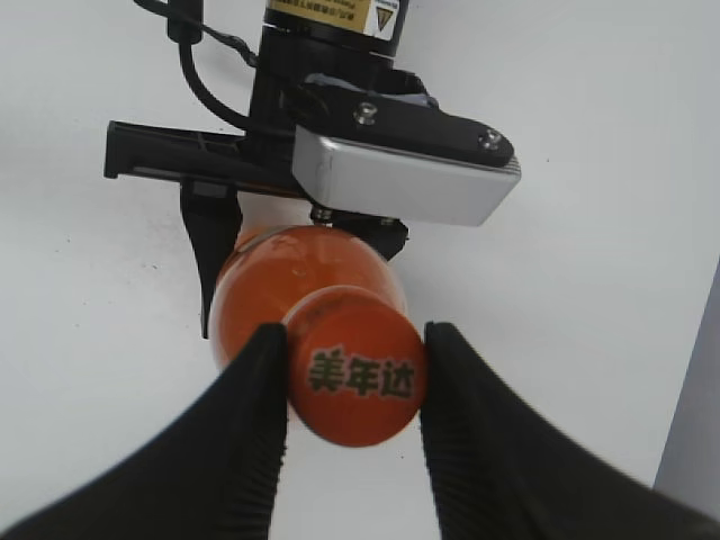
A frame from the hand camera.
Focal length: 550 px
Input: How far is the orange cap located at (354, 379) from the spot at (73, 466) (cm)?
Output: 28.7 centimeters or so.
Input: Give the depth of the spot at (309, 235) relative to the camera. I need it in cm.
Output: That's 17.8 centimeters.
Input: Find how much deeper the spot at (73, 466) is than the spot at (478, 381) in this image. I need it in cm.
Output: 22.7 centimeters farther.
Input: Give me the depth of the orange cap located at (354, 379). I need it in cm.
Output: About 10.4 centimeters.
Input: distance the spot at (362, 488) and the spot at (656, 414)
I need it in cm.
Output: 23.1 centimeters
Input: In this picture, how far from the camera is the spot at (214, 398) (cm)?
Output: 8.7 centimeters, roughly.
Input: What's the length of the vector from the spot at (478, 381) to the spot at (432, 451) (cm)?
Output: 2.4 centimeters or so.
